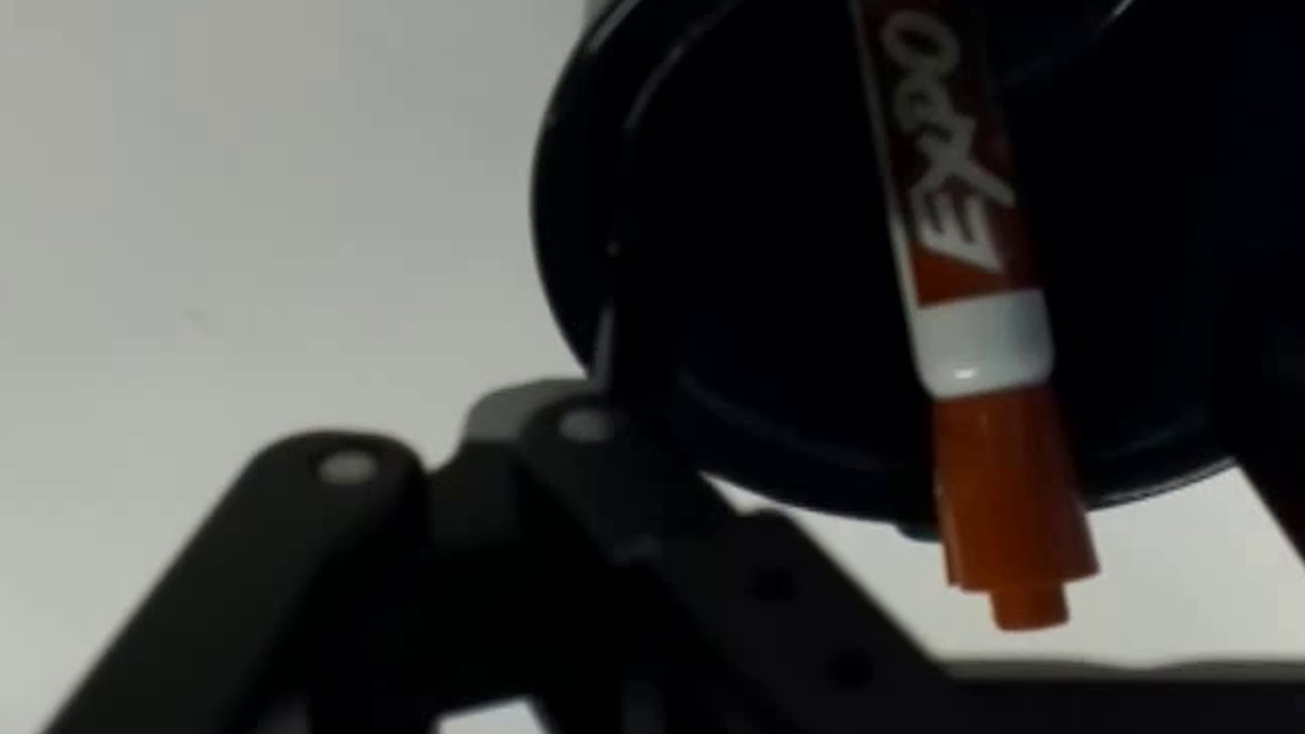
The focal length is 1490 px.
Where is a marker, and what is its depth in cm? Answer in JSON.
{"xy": [1018, 548], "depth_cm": 17.8}
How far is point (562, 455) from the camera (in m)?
0.118
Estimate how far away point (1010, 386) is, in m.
0.183
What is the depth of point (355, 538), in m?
0.106
